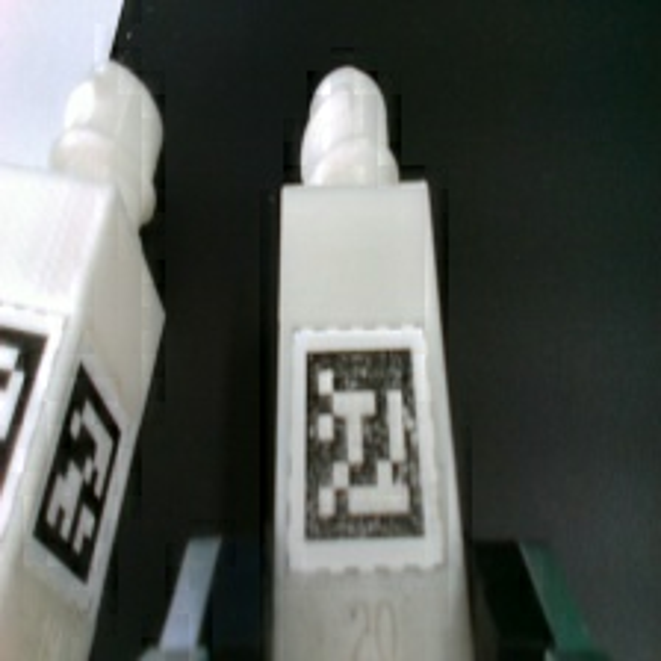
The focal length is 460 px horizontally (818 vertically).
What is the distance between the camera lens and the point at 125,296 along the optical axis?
99 mm

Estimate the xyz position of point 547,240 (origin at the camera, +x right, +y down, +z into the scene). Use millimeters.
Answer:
(57, -13, 125)

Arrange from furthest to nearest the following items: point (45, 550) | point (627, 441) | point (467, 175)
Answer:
point (467, 175) → point (627, 441) → point (45, 550)

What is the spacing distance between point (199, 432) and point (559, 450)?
8.4cm

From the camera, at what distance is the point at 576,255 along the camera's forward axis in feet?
0.406

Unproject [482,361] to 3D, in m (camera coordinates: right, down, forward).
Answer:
(0.036, 0.005, 0.115)

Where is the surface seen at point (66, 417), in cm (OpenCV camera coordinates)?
(-4.8, 0.9, 8.3)

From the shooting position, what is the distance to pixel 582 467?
0.350ft

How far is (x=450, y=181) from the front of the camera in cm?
13.2

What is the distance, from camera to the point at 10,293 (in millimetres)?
86

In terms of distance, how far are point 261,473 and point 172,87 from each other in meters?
0.079

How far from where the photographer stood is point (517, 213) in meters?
0.128

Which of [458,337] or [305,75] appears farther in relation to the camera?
[305,75]

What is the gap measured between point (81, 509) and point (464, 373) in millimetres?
85

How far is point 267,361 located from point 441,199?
55 millimetres

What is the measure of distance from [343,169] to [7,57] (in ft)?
0.412

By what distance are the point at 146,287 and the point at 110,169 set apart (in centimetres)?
1.7

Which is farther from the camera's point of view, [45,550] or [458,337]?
[458,337]

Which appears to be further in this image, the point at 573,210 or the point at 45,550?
the point at 573,210

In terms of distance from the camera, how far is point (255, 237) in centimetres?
12.8

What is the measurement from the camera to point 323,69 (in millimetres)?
146

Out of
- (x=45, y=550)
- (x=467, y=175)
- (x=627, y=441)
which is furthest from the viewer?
(x=467, y=175)

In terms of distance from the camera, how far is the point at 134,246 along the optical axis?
0.331ft
